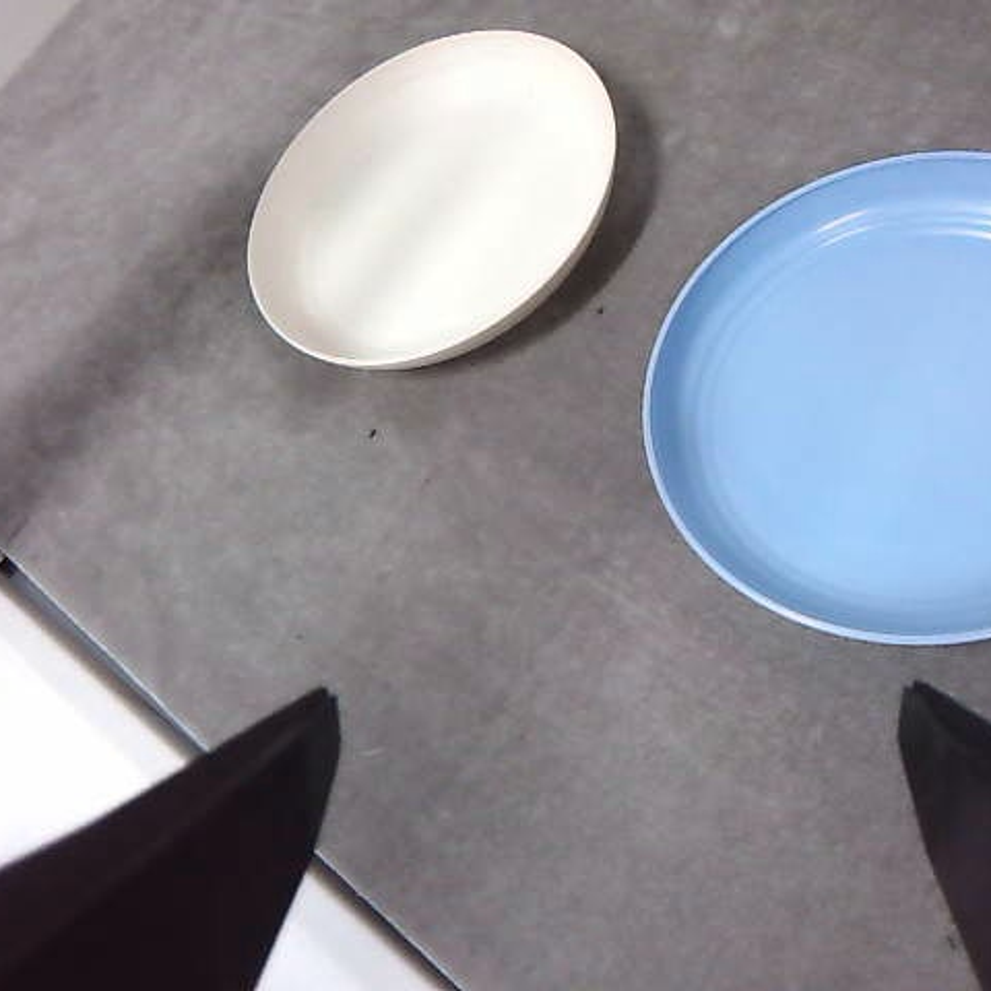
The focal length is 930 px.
### Does the white plate at 434,201 appear on the left or right relative to the tool tip? Format: JSON
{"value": "left"}

### vertical offset of the white plate at 434,201 from the tool axis in the end effector's frame in centimetres? Format: JSON Positive means up.
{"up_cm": 3.8}

### Which way is the blue plate at 940,382, left or right of the gripper jaws? Format: JSON
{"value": "right"}

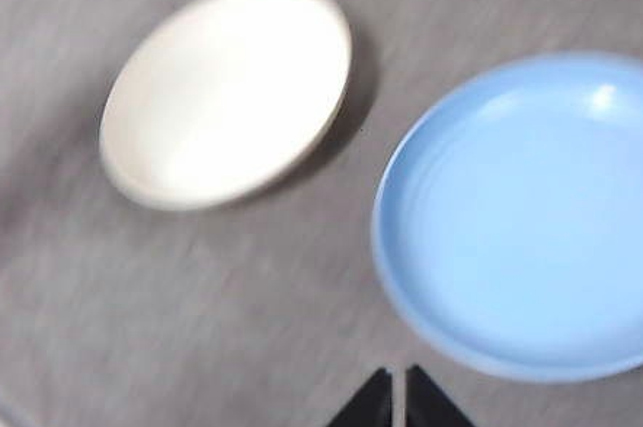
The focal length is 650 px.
### Does the blue plate at 569,205 appear on the left or right relative to the tool tip? Format: JSON
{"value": "right"}

### Which way is the white plate at 230,92, left or right of the gripper jaws? Format: JSON
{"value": "left"}

